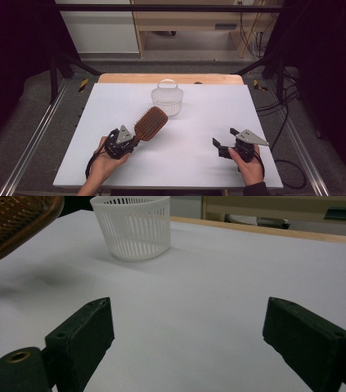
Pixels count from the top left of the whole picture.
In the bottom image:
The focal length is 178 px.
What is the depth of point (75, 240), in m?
0.41
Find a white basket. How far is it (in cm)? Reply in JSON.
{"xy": [132, 226], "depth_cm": 27.5}
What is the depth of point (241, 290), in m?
0.24
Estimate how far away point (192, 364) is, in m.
0.16
